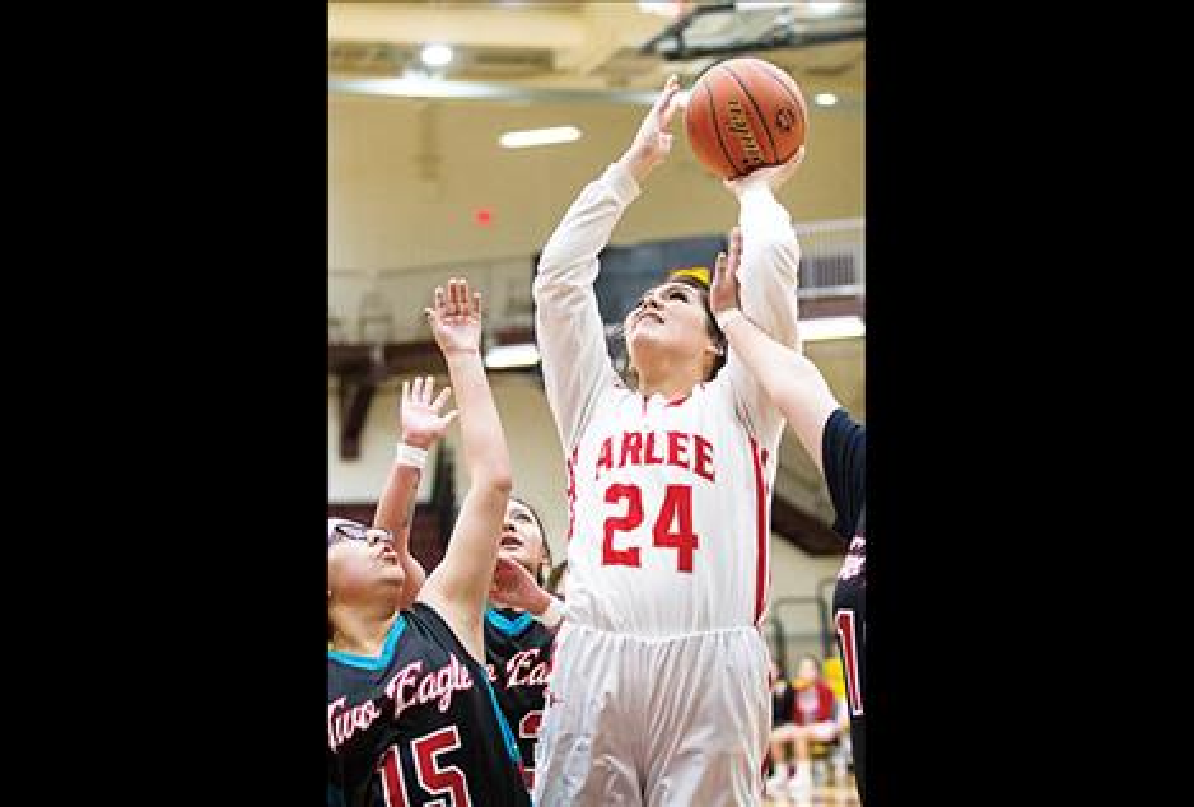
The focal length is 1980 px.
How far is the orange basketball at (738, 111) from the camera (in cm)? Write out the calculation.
Edges: (684, 119), (807, 119)
Real span ≈ 26.9 cm
Span in the image = 807 - 684 = 123 px
Depth = focal length * real span / span in the image = 1980 * 26.9 / 123 = 433.0 cm
